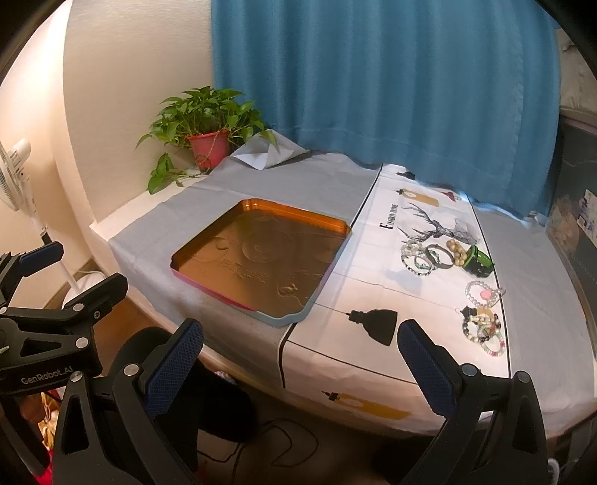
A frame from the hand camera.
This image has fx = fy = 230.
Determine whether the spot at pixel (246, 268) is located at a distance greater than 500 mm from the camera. no
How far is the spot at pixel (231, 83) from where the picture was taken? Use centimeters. It's roughly 71.0 cm from the lens.
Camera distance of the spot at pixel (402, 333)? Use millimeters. Approximately 99 mm.
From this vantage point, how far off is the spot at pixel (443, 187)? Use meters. It's 0.637 m away.
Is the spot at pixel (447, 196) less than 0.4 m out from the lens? no
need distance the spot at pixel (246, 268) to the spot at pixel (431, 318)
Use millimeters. Close to 289 mm.
